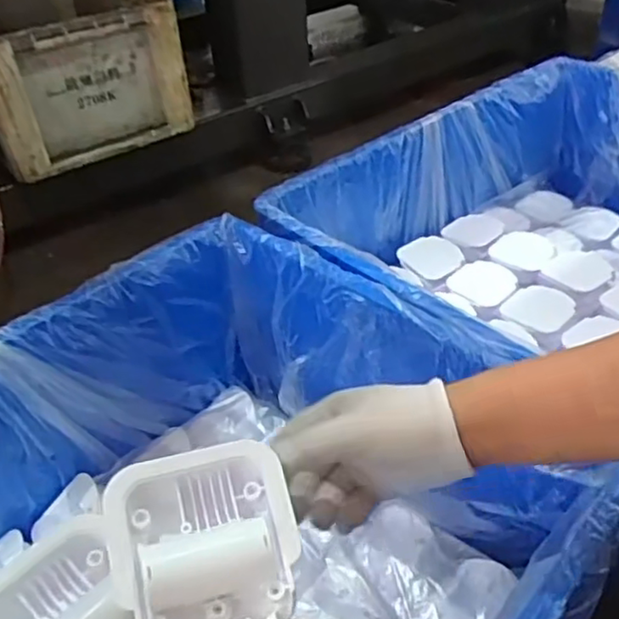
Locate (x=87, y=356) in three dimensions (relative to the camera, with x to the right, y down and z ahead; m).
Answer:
(-0.230, 0.048, 0.679)

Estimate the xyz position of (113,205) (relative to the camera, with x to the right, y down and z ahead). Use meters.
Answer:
(-0.406, -0.214, 1.359)

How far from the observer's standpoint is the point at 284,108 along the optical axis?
5.053 ft

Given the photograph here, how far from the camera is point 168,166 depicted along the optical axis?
54.68 inches

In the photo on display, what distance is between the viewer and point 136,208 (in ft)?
4.60

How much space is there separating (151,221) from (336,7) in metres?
1.28

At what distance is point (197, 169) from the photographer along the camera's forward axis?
1455mm

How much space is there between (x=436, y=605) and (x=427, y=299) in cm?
30.2

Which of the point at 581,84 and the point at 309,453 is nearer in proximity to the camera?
the point at 309,453

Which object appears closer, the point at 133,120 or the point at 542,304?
the point at 542,304

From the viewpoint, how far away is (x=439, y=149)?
102.1 cm

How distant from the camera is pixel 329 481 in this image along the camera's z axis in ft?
1.40

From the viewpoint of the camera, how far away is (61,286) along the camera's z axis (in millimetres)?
1379

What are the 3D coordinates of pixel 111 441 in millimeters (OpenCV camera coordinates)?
(-231, 155, 764)

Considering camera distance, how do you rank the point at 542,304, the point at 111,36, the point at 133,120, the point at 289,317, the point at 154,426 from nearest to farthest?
1. the point at 289,317
2. the point at 154,426
3. the point at 542,304
4. the point at 111,36
5. the point at 133,120

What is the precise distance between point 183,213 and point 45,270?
32.5 cm

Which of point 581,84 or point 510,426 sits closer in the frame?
point 510,426

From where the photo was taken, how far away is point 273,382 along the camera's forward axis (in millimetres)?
883

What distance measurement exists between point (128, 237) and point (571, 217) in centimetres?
90.3

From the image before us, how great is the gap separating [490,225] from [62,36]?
2.517 feet

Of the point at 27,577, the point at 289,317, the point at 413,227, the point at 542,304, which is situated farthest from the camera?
the point at 413,227

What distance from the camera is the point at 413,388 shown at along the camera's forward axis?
395mm

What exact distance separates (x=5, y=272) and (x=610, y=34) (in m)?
1.69
